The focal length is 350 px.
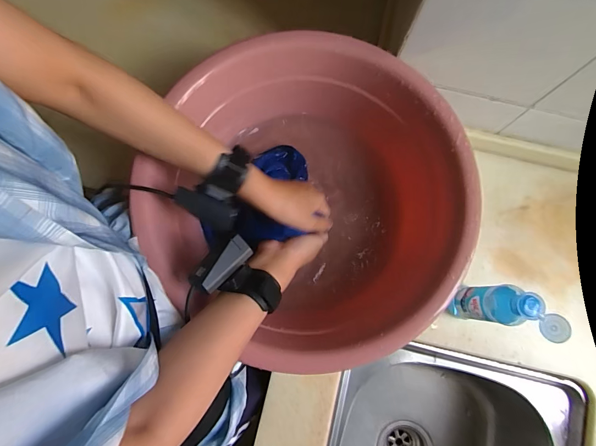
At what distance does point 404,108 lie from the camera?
46.4 centimetres

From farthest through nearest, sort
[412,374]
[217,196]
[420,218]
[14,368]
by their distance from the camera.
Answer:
[412,374] → [420,218] → [217,196] → [14,368]

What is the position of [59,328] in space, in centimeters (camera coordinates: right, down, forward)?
(-13.2, 5.8, 19.1)

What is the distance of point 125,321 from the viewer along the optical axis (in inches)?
10.85

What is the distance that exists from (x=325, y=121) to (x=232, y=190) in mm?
236

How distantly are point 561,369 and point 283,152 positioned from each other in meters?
0.559

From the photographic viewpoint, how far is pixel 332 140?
558mm

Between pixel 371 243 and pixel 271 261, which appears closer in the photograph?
pixel 271 261

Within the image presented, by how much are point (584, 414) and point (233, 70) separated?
2.438ft

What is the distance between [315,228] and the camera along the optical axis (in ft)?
1.458

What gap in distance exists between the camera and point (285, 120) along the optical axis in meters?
0.560

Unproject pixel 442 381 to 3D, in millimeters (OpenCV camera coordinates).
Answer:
(307, 336, 736)

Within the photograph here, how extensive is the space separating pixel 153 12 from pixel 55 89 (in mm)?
477

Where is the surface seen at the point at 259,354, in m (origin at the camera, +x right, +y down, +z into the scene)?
(-0.042, 0.143, 0.378)

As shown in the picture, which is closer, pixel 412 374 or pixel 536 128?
pixel 536 128

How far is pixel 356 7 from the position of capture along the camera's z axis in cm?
67.4

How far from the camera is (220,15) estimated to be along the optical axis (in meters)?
0.663

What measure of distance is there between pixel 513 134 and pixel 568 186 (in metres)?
0.151

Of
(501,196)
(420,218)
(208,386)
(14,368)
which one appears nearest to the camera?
(14,368)

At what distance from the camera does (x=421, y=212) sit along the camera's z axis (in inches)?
20.26

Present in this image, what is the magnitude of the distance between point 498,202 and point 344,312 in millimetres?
343

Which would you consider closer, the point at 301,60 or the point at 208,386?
the point at 208,386

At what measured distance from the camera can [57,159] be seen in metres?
0.280
